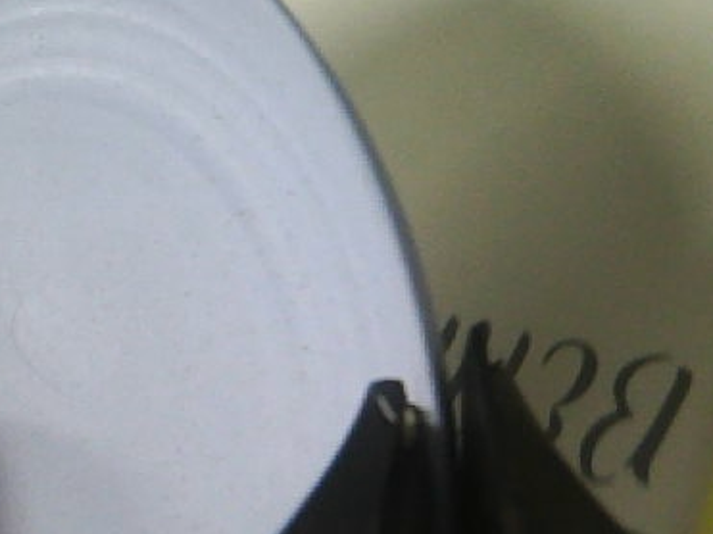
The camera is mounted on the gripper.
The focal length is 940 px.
Q1. Which is nearer to us in this shot, point (339, 129) or point (529, 398)?
A1. Point (339, 129)

Q2. Point (525, 189) is how far from the camera, in centimeters?
A2. 24.3 centimetres

Q3. How far back from the lens is point (331, 377), in centimeters?
A3. 14.8 centimetres

Q4. Estimate depth: point (644, 6). In centimeters, please.
A4. 23.7 centimetres

Q5. What is the distance between the camera and point (202, 133), in centimeters?
A5. 16.1 centimetres

Q6. What depth does the camera see point (233, 10) at, in centimeters?
A6. 14.5 centimetres

